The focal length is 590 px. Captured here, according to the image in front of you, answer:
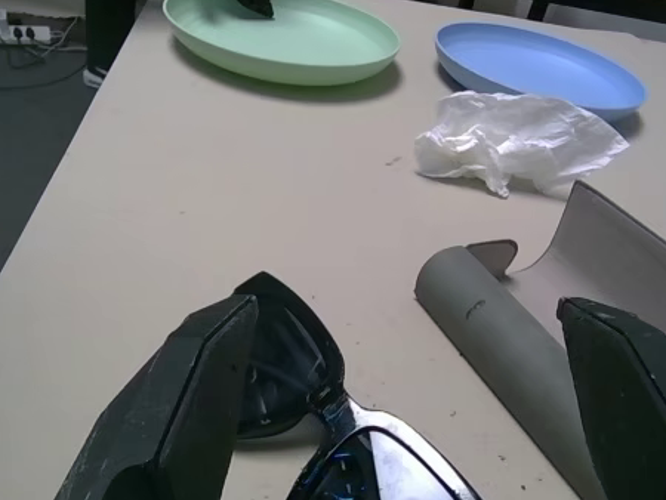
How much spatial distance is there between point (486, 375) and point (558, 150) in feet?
0.598

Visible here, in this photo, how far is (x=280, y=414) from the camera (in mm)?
192

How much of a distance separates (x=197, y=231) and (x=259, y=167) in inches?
2.78

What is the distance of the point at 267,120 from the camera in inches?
15.00

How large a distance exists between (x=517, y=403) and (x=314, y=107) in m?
0.263

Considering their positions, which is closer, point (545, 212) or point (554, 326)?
point (554, 326)

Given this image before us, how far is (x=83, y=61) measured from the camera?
195.5 centimetres

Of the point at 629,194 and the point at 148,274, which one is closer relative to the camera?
the point at 148,274

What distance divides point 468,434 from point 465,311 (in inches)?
2.00

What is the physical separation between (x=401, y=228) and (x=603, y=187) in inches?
6.88

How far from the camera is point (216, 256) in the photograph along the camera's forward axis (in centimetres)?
26.3

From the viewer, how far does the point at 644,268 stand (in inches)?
10.05

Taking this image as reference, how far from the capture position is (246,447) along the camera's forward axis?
192 millimetres

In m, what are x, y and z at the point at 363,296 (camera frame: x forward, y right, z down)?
(0.261, 0.014, 0.021)

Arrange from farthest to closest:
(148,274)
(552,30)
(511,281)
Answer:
1. (552,30)
2. (511,281)
3. (148,274)

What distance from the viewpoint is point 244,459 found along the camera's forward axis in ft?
0.617

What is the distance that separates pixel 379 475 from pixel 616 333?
0.316ft

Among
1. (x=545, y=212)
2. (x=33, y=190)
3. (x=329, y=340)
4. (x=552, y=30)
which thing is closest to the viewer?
(x=329, y=340)

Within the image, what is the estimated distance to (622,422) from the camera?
95mm

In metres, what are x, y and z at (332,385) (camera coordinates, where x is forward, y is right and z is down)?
(0.193, 0.000, 0.045)

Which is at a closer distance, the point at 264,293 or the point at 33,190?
the point at 264,293

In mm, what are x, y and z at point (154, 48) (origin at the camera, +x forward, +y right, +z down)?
(439, -132, -149)

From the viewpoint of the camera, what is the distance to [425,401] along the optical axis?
0.220m
